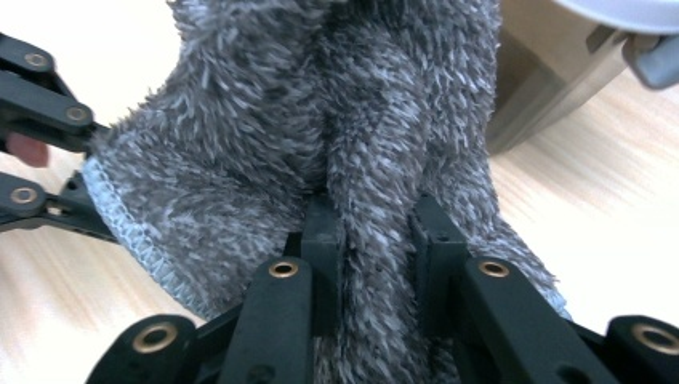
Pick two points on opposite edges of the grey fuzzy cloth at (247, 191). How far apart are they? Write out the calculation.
True span ≈ 10.7 cm
Edge pixels: (90, 191), (494, 191)
Apparent span = 494 - 90 = 404 px
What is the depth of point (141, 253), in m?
0.08
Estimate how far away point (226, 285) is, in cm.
7.9
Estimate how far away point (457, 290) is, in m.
0.07
